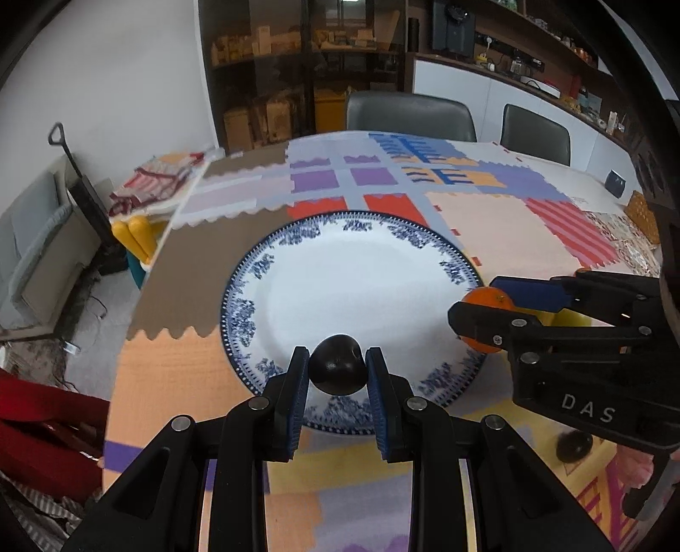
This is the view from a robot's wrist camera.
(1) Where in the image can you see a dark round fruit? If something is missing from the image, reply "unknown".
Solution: (338, 369)
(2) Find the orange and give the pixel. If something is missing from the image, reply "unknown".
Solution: (488, 297)
